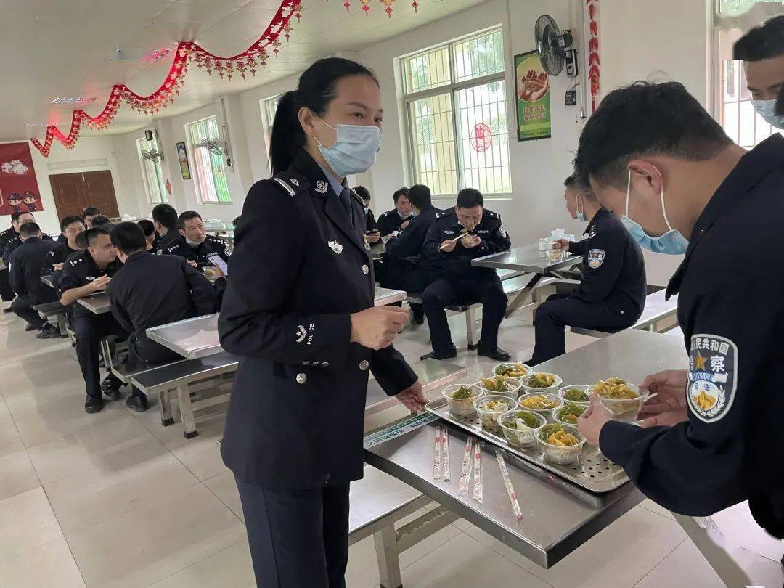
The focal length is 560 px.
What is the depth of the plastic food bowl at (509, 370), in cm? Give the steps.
Opposite edges: (493, 368), (530, 371)
True size ≈ 11.6 cm
Apparent size = √((530 - 493)² + (371 - 368)²) = 37 px
Depth = focal length × true size / apparent size = 560 × 11.6 / 37 = 175.6 cm
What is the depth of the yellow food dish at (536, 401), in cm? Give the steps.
Opposite edges: (518, 402), (559, 402)
True size ≈ 10.9 cm
Apparent size = 559 - 518 = 41 px
Depth = focal length × true size / apparent size = 560 × 10.9 / 41 = 148.9 cm
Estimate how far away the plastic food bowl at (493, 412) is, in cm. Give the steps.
Opposite edges: (474, 407), (517, 407)
True size ≈ 11.0 cm
Apparent size = 517 - 474 = 43 px
Depth = focal length × true size / apparent size = 560 × 11.0 / 43 = 143.3 cm
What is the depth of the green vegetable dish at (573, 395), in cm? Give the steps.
Opposite edges: (561, 394), (588, 397)
True size ≈ 7.6 cm
Apparent size = √((588 - 561)² + (397 - 394)²) = 27 px
Depth = focal length × true size / apparent size = 560 × 7.6 / 27 = 157.6 cm
